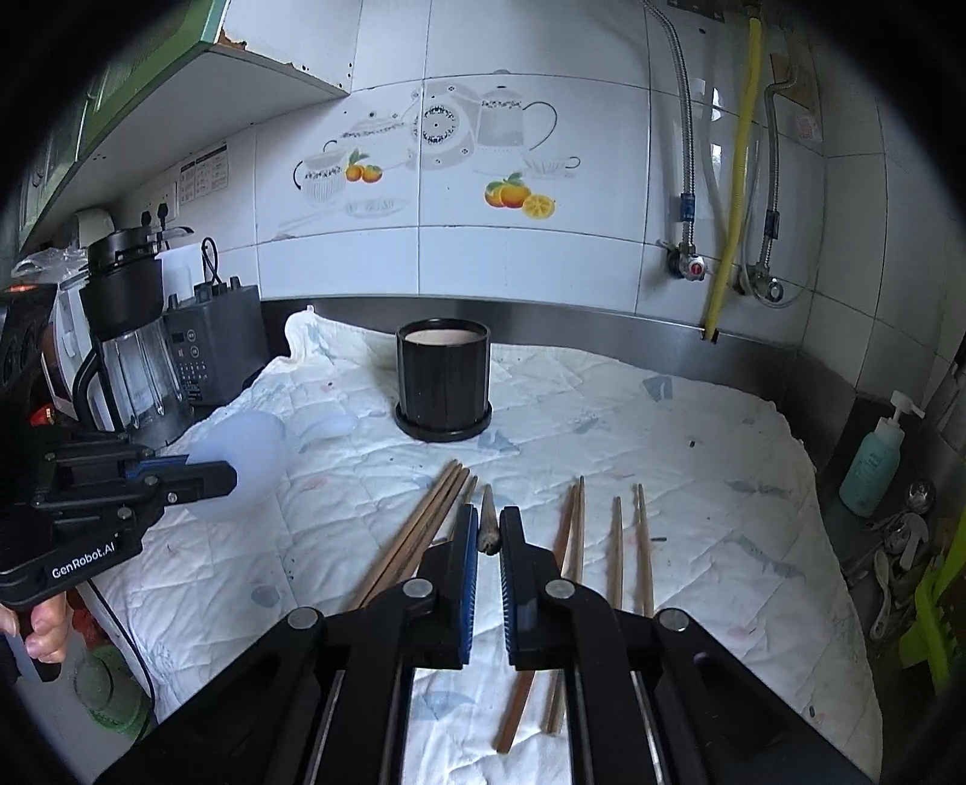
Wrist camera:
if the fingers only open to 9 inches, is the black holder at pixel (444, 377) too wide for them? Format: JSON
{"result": false}
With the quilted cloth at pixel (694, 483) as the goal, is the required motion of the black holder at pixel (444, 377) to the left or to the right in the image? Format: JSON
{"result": "right"}
